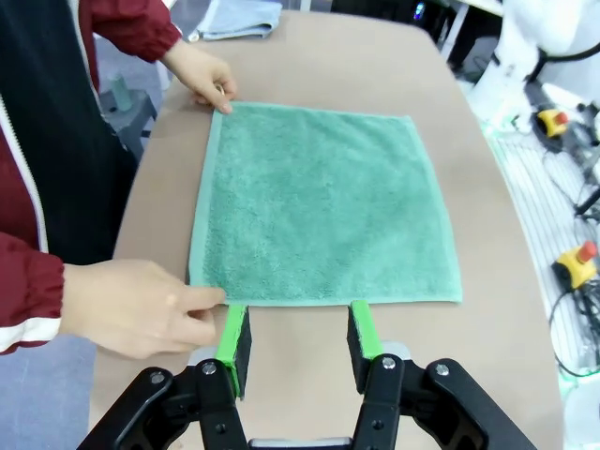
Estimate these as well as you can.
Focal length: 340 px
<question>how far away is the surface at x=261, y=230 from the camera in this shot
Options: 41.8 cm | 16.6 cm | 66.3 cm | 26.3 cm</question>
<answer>41.8 cm</answer>
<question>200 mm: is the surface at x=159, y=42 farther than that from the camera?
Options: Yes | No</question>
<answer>Yes</answer>
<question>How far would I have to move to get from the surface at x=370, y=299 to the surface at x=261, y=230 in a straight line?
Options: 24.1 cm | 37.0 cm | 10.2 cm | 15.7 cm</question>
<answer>15.7 cm</answer>
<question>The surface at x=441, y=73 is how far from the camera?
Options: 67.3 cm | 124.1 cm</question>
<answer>67.3 cm</answer>
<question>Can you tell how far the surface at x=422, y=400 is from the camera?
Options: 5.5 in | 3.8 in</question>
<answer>3.8 in</answer>
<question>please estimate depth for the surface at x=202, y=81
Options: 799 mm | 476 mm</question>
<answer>476 mm</answer>
